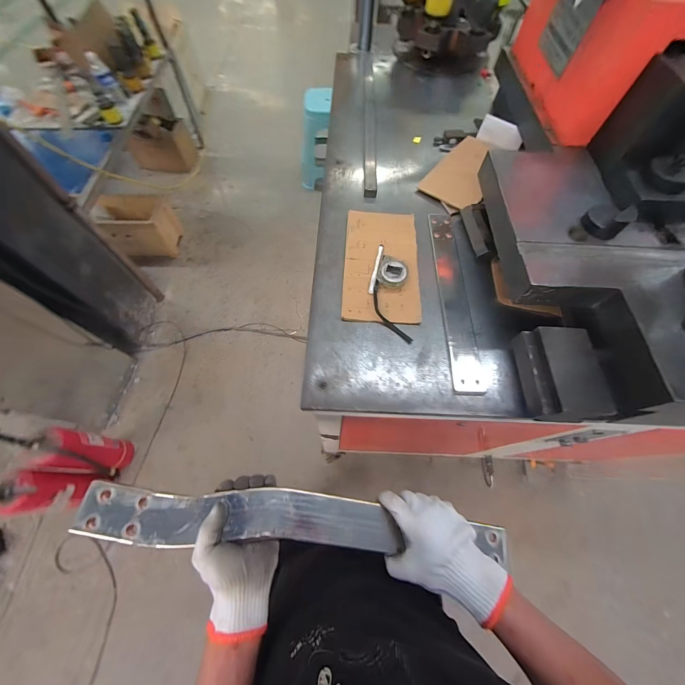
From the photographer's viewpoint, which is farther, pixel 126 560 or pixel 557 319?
pixel 126 560

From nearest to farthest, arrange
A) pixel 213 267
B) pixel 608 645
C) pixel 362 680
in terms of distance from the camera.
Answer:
pixel 362 680 < pixel 608 645 < pixel 213 267

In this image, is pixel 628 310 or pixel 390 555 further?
pixel 628 310

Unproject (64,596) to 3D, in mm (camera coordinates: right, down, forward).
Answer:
(-1038, 949, 1077)

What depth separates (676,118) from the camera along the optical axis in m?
0.515

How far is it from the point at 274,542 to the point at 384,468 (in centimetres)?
104.6

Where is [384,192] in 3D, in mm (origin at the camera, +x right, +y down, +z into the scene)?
(119, -423, 813)

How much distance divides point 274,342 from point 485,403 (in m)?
1.227

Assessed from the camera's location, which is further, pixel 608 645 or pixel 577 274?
pixel 608 645

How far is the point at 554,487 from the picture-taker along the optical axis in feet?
3.992

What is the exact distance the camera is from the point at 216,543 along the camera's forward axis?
13.87 inches

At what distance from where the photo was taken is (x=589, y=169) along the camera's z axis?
2.144 feet

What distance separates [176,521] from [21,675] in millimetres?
1404

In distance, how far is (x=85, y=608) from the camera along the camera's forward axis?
1.066 metres

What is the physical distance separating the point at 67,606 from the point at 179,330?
1.166 metres

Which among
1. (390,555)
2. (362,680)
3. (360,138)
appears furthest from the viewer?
(360,138)

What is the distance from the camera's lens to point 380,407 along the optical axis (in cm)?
53.2

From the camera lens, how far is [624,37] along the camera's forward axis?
0.558m

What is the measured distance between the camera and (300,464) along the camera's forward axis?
4.212ft

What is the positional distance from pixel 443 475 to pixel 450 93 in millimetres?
1647

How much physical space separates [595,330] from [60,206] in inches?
65.36

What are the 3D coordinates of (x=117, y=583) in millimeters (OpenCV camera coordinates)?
(-856, 918, 1098)

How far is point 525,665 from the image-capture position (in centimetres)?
29.0
